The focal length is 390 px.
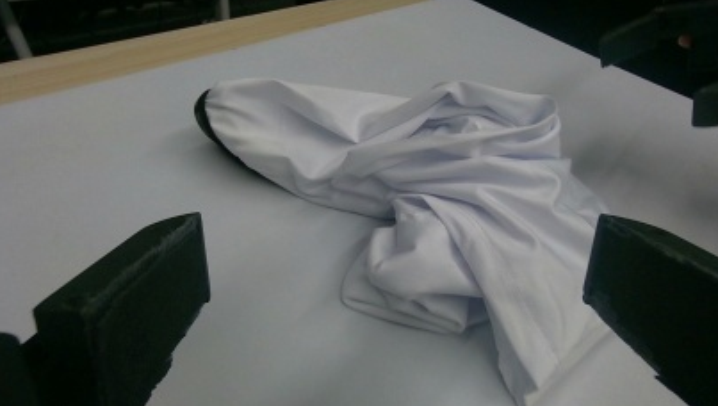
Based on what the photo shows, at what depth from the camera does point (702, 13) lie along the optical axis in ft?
0.833

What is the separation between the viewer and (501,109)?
0.722 ft

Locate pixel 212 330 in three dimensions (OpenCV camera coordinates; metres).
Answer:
(-0.069, 0.060, 0.182)

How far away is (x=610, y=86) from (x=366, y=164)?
1.281ft

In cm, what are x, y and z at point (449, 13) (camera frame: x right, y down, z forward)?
(12.4, -25.9, 52.4)

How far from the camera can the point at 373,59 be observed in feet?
1.294

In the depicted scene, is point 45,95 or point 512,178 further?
point 45,95

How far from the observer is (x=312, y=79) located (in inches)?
13.84

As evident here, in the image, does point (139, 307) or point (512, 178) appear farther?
point (512, 178)

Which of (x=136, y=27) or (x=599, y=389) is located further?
(x=136, y=27)

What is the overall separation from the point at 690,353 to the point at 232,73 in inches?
13.52

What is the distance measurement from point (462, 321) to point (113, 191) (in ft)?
0.691

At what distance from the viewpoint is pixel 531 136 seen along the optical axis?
0.205 m

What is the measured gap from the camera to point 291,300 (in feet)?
0.654

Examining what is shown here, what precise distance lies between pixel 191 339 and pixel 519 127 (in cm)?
19.3

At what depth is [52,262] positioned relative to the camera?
0.633 ft

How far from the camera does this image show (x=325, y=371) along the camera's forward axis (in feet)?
0.583

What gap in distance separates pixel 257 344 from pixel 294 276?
40 millimetres

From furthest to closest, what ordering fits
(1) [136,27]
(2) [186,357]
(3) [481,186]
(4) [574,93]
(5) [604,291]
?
(1) [136,27]
(4) [574,93]
(3) [481,186]
(2) [186,357]
(5) [604,291]

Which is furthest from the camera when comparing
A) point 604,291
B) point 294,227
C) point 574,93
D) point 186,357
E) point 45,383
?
point 574,93

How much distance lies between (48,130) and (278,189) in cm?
15.7

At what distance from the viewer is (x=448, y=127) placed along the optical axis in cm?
22.7

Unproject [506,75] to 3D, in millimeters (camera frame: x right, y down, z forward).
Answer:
(163, -140, 423)
